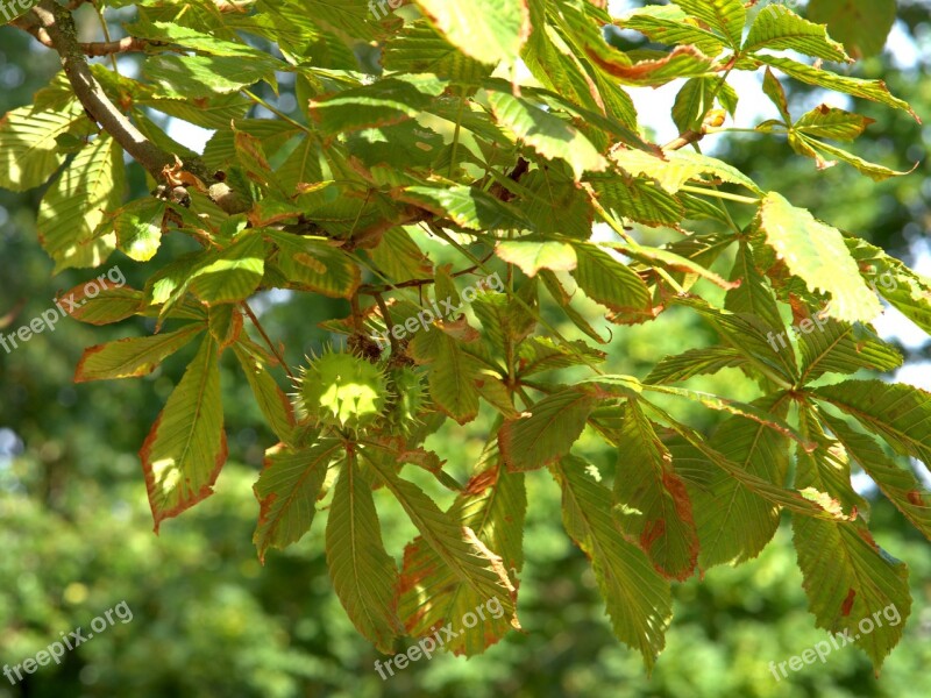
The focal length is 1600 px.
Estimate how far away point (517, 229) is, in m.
0.800
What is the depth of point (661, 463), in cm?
89.5
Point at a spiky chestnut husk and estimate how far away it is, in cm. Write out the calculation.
Pixel: (342, 391)
Endpoints: (298, 387), (388, 396)
Span in the image = sqrt((388 - 298)**2 + (396 - 387)**2) = 90 px
Actual span ~ 5.0 cm
Depth = focal length * actual span / span in the image = 1600 * 5.0 / 90 = 88.9 cm
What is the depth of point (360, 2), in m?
0.899
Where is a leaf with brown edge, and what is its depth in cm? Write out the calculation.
Pixel: (488, 534)
Endpoints: (446, 646), (506, 471)
Span in the image = sqrt((506 - 446)**2 + (646 - 471)**2) = 185 px
Actual span ~ 11.1 cm
Depth = focal length * actual span / span in the image = 1600 * 11.1 / 185 = 96.0 cm
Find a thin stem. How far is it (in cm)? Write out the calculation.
Pixel: (719, 194)
Endpoints: (679, 187), (759, 201)
Span in the image = sqrt((759 - 679)**2 + (201 - 187)**2) = 81 px
Actual span ~ 4.5 cm
Depth = focal length * actual span / span in the image = 1600 * 4.5 / 81 = 88.9 cm
